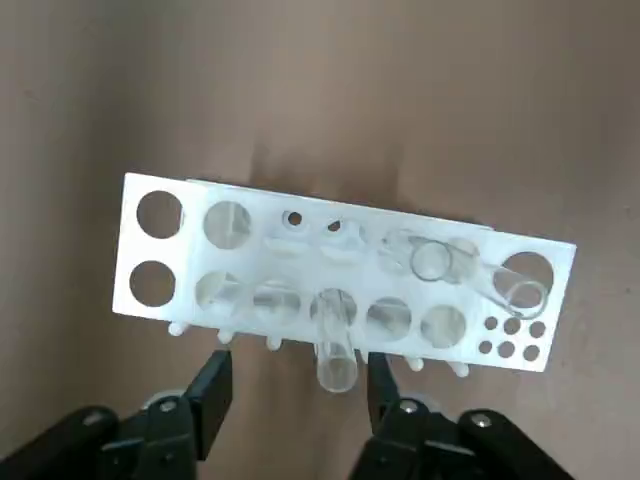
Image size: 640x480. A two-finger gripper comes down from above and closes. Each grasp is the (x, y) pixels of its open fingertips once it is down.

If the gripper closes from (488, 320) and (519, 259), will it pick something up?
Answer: Yes

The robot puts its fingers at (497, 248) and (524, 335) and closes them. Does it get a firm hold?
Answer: No

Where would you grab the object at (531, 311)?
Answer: [[485, 328], [526, 250]]

